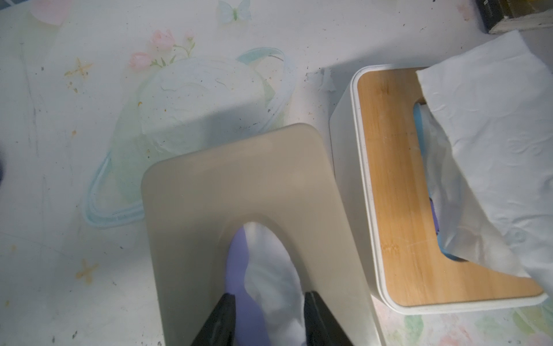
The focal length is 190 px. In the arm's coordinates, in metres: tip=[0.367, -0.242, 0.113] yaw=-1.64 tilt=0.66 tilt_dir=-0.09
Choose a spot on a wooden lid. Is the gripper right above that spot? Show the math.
Wooden lid: at (427, 279)
Going straight down, the gripper lands at: (270, 295)
Offset right in the picture ≈ 0.109 m
Offset up in the picture ≈ -0.003 m
Picture right, in the arm's axes = (cos(yaw), sin(yaw)) = (cos(-1.64), sin(-1.64)) = (-0.069, -0.998)
Picture up, in the arm's axes = (-sin(yaw), cos(yaw)) = (0.998, -0.069)
Move = offset right × picture right + offset up × picture up = 0.109 × (-0.069, -0.998) + (-0.003) × (0.998, -0.069) = (-0.011, -0.109) m
Target = tip + move = (0.367, -0.242) + (-0.011, -0.109) = (0.356, -0.351) m
Distance to move = √((-0.011)² + (-0.109)²) = 0.110 m
Lined up (within 0.02 m)? 0.110 ≥ 0.02, so no
